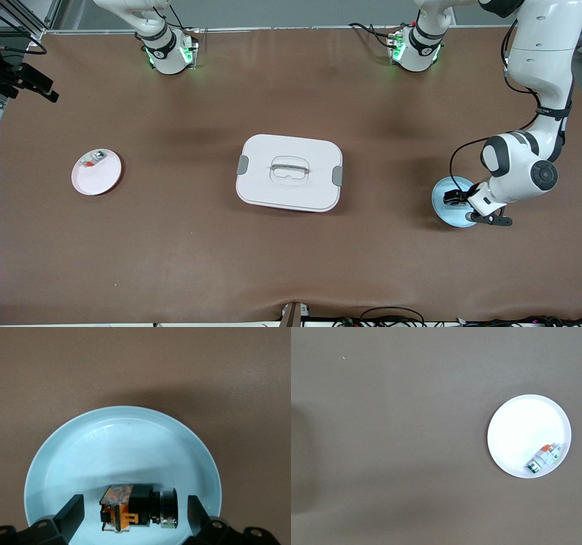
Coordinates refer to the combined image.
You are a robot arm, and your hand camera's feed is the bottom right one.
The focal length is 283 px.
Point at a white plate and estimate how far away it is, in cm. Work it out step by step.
Position in the image: (520, 425)
Edges: (486, 436), (571, 436)
Apparent size = 571 - 486 = 85 px
Physical size: about 18.7 cm
Depth = focal length * physical size / apparent size = 283 * 18.7 / 85 = 62.3 cm
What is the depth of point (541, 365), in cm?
61.5
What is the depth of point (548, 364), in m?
0.61
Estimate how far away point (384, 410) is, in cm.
63.1
